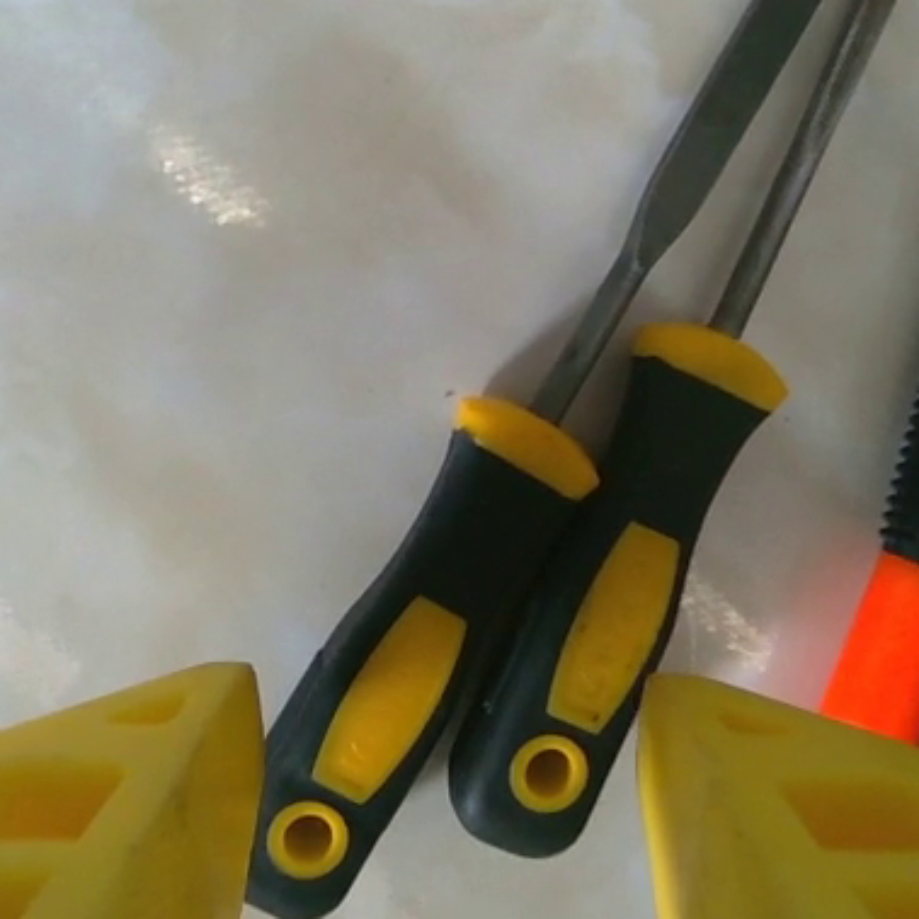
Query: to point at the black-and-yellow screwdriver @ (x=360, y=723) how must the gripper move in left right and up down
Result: 10 millimeters to the left; 5 millimeters down.
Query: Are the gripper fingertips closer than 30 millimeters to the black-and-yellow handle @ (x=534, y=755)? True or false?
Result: True.
